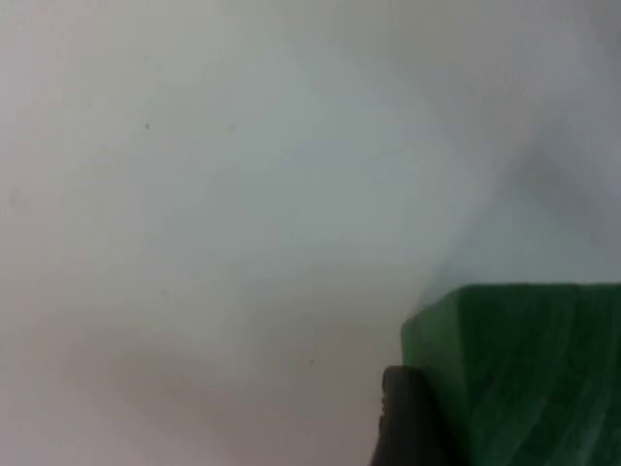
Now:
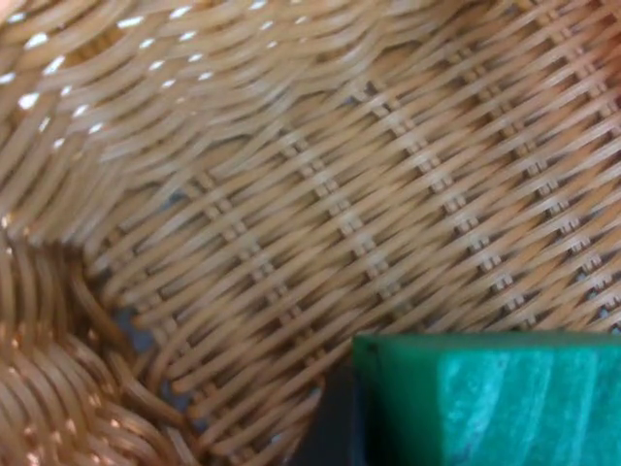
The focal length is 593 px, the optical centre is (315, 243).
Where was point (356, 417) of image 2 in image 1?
on the gripper
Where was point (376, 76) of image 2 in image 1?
out of view
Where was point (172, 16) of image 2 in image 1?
out of view
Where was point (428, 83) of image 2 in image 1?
out of view
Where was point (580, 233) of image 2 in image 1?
out of view
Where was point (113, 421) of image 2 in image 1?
out of view
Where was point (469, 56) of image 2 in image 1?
out of view
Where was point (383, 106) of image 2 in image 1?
out of view
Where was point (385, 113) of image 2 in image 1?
out of view
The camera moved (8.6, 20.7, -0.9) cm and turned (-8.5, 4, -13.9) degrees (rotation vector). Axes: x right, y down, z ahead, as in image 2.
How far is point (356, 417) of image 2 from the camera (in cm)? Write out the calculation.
Match in image 1: it moves with the camera, so can't triangulate
Depth ≈ 9.4 cm
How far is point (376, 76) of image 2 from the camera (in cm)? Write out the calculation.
Match in image 1: out of view, so can't triangulate
Depth ≈ 13.9 cm
